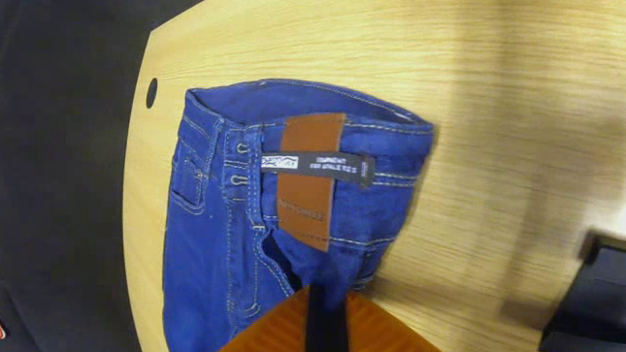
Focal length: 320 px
I need to know which is nearer the camera, the spot at pixel 370,126 or the spot at pixel 226,350. The spot at pixel 226,350
Which of these two is further from the camera: the spot at pixel 285,201, the spot at pixel 230,99? The spot at pixel 230,99
Could you check which is nearer to the camera, the spot at pixel 551,9 or the spot at pixel 163,153? The spot at pixel 551,9
what is distance of the spot at pixel 545,86 to the camera
Round it. 4 in
